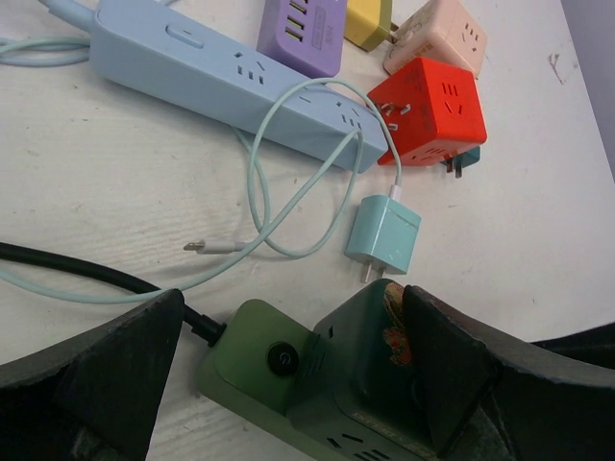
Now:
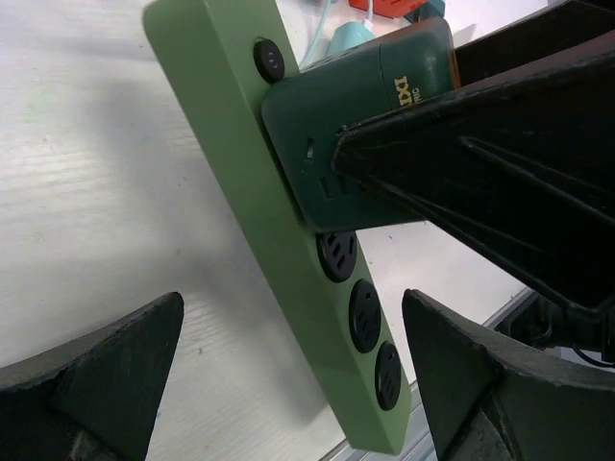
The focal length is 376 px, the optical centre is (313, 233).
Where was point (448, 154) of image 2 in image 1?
moved
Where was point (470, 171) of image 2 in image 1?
moved
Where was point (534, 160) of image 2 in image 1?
moved
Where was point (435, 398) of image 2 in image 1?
on the gripper
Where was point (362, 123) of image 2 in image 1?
moved
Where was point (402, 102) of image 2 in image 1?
moved
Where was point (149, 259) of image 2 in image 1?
out of view
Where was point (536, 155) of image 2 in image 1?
moved
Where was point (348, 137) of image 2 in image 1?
moved
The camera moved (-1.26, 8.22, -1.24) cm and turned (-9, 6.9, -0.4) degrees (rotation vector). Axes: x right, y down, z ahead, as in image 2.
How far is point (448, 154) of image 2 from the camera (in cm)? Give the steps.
In image 1: it moved, so can't triangulate
Depth ≈ 9.6 cm
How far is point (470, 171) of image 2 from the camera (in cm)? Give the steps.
In image 1: it moved, so can't triangulate
Depth ≈ 9.6 cm
